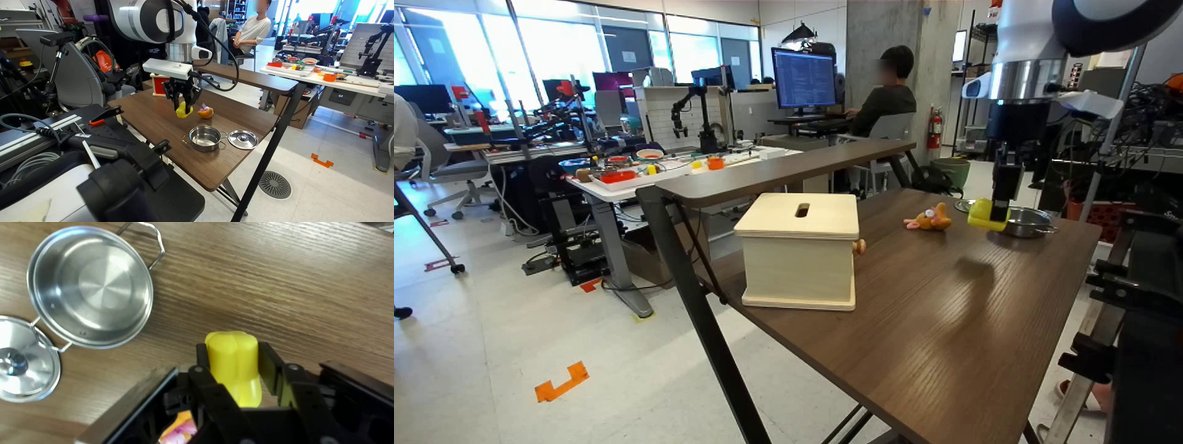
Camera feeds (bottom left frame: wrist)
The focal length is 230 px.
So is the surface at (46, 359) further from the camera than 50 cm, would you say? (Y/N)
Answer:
N
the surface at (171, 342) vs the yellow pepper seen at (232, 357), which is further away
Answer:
the surface at (171, 342)
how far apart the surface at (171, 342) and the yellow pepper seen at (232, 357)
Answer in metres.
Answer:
0.097 m
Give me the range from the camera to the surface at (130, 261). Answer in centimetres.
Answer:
20.8 cm
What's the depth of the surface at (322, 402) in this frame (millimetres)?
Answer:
92 mm
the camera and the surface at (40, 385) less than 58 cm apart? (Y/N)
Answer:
Y
